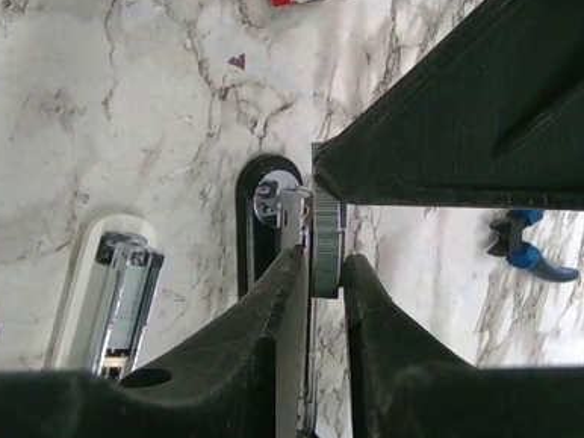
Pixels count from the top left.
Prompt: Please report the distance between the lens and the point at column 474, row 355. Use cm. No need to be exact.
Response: Close to 45 centimetres.

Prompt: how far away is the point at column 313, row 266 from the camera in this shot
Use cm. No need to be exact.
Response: It's 13 centimetres away.

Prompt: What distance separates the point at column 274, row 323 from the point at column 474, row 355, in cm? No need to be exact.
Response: Best guess: 39 centimetres.

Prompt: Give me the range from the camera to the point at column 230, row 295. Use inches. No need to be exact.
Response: It's 12 inches away.

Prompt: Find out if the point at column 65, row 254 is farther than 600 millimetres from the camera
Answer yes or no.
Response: No.

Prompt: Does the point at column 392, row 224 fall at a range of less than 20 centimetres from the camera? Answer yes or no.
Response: No.

